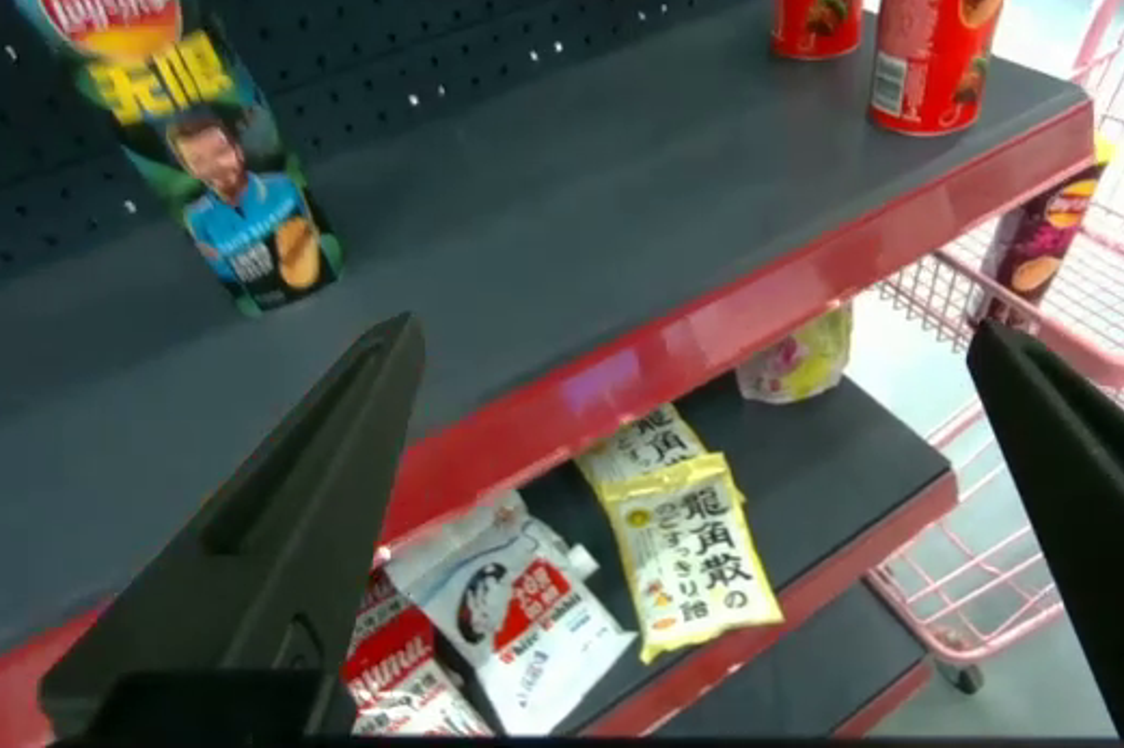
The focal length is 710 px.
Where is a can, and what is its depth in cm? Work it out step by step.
Location: (939, 5)
Opposite edges: (877, 40), (989, 58)
Apparent size = √((989 - 877)² + (58 - 40)²) = 113 px
Real size ≈ 6.2 cm
Distance = focal length × real size / apparent size = 710 × 6.2 / 113 = 39.0 cm
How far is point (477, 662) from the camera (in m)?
0.612
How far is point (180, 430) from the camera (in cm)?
32.1
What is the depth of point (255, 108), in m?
0.323
